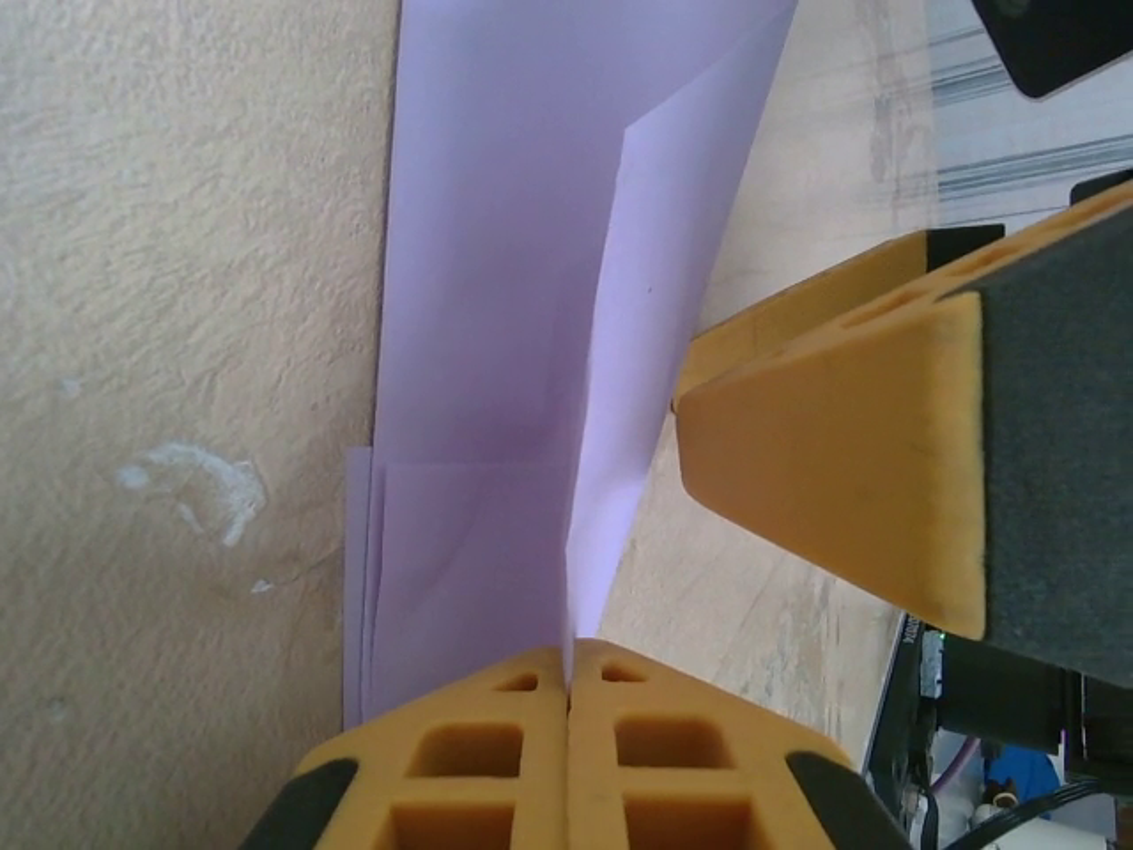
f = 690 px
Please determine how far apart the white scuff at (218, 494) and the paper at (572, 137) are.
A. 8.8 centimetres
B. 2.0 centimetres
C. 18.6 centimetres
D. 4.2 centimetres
A. 8.8 centimetres

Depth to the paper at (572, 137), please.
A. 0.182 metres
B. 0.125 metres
B. 0.125 metres

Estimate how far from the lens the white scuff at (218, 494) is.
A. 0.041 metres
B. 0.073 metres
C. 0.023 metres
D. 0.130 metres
B. 0.073 metres

